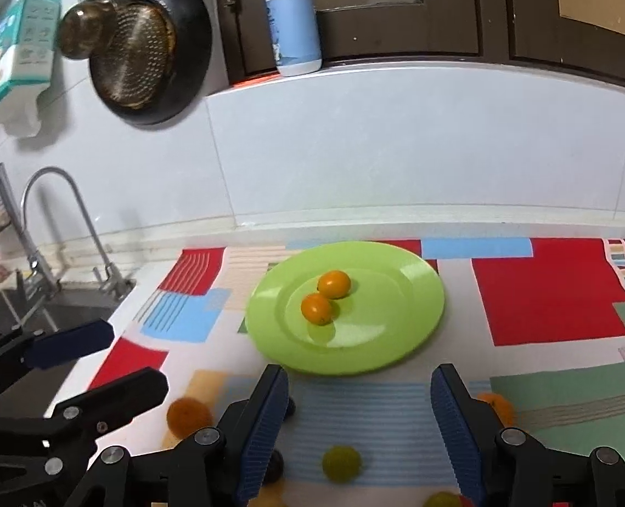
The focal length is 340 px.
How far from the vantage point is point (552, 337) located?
273mm

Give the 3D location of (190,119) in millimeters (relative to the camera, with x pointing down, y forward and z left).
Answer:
(-192, 435, 178)

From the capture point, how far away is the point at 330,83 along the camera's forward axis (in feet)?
1.23

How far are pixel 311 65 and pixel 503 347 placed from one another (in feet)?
1.30

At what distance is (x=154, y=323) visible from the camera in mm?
408

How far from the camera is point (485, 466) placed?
60 millimetres

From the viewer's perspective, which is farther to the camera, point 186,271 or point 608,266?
point 186,271

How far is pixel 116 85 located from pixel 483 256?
1.847 ft

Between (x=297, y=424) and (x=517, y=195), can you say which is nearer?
(x=297, y=424)

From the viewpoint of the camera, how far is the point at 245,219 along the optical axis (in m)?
0.51

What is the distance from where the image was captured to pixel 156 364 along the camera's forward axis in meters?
0.35

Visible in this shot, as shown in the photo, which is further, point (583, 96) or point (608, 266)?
point (608, 266)

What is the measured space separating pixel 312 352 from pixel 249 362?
6.9cm

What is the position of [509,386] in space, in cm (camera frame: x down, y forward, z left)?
(11.6, 24.4, -17.2)

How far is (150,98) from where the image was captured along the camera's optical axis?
38.8cm

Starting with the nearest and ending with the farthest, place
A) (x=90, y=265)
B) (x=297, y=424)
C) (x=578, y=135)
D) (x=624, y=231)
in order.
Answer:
(x=297, y=424) < (x=578, y=135) < (x=624, y=231) < (x=90, y=265)

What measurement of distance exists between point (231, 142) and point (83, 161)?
1.071 feet

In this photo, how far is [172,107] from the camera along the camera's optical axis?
0.41m

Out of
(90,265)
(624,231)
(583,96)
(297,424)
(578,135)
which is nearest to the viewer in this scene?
(297,424)

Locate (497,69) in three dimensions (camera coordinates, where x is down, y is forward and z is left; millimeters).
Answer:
(-231, 321, -213)

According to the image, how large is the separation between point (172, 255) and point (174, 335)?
210mm

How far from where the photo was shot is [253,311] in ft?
1.22

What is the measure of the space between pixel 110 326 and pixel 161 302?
28.9 cm
